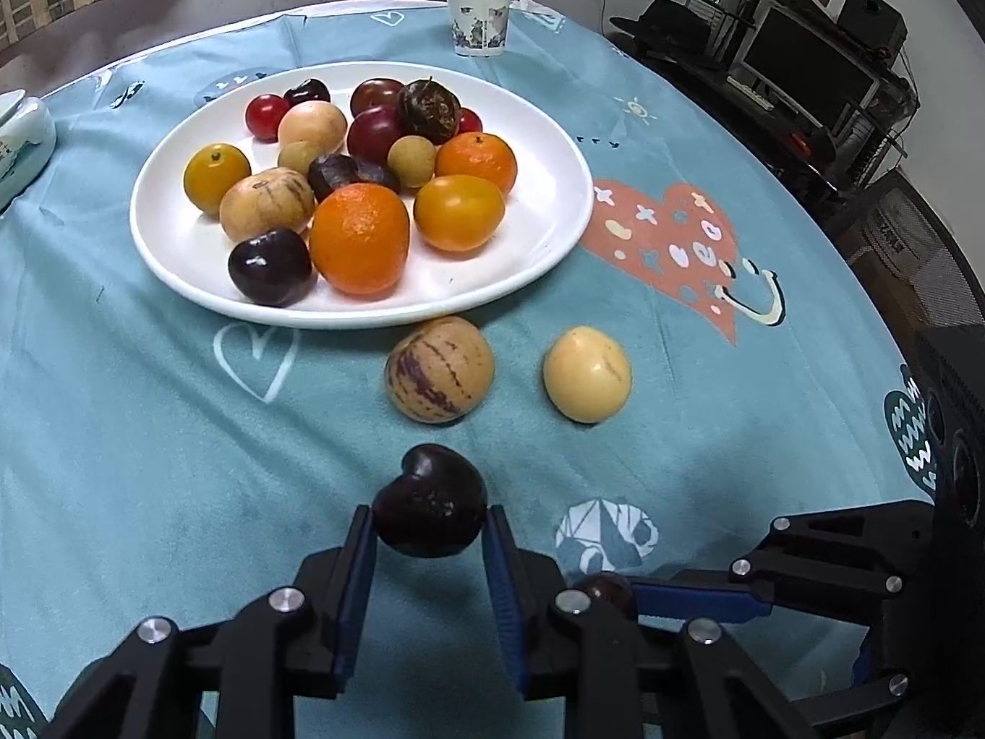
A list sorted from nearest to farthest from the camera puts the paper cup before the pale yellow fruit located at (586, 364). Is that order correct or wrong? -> Wrong.
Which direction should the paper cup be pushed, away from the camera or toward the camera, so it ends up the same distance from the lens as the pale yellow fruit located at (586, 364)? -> Toward the camera.
